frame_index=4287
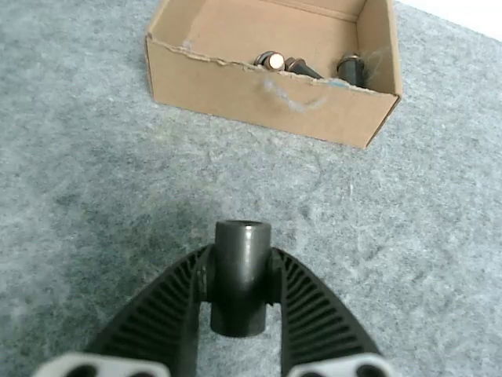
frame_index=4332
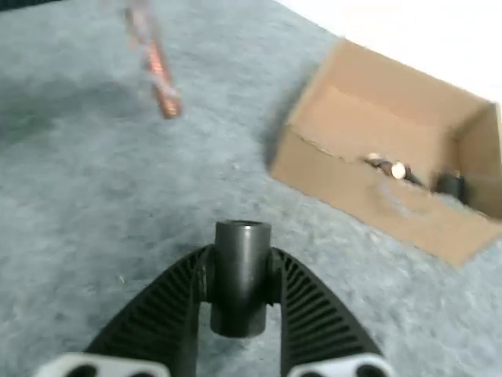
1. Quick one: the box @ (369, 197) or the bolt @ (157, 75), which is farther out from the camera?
The box.
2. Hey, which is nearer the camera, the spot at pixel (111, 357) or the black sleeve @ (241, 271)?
The spot at pixel (111, 357).
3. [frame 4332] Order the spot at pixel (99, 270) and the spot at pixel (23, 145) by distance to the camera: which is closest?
The spot at pixel (99, 270).
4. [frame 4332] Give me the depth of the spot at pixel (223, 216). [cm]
23.2 cm.
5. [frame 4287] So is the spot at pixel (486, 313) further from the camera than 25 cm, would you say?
No.
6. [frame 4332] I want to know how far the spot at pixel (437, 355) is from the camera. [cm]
20.3 cm.
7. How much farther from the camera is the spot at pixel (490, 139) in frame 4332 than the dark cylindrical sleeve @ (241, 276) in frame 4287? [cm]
16.4 cm.
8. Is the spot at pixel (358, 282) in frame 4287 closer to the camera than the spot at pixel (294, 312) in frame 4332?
No.
